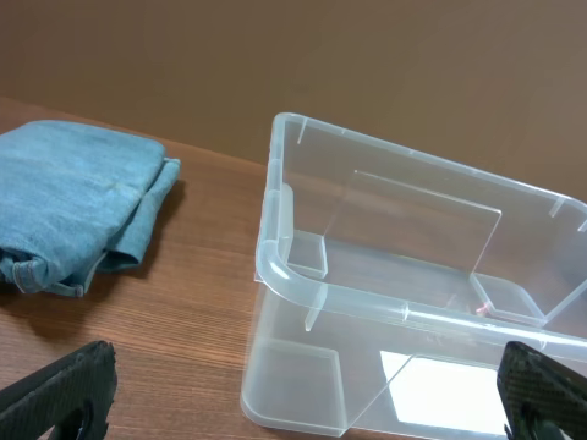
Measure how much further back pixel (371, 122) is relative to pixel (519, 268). 3.4 inches
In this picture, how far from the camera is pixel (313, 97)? 22.1 inches
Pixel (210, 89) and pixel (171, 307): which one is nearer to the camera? pixel (171, 307)
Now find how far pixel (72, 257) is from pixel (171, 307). 3.3 inches
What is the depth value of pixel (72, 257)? 11.1 inches
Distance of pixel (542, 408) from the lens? 3.0 inches
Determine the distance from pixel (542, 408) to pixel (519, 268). 19.0 inches
